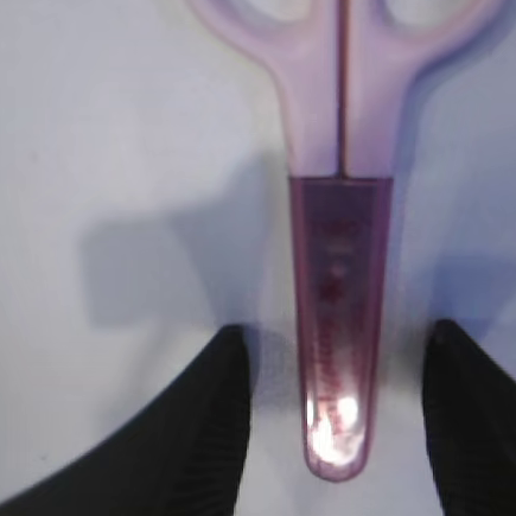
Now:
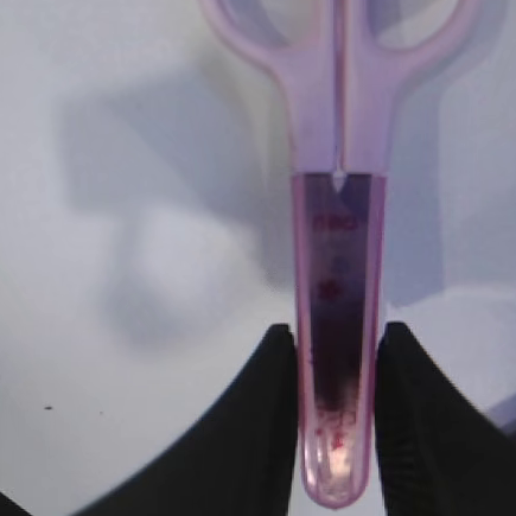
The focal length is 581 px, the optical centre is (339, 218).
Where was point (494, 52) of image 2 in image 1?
out of view
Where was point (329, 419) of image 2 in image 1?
moved
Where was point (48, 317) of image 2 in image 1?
[35, 338]
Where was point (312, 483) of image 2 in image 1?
moved
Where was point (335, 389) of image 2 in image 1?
moved
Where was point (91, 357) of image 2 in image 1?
[64, 396]
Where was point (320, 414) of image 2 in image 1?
moved
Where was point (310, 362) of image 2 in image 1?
moved
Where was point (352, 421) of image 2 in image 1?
moved
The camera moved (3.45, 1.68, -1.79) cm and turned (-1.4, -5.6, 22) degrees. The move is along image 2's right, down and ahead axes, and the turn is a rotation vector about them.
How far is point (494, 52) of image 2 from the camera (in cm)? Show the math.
Match in image 1: out of view, so can't triangulate
Depth ≈ 12.2 cm
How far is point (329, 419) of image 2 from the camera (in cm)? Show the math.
Match in image 1: it moved, so can't triangulate
Depth ≈ 11.3 cm
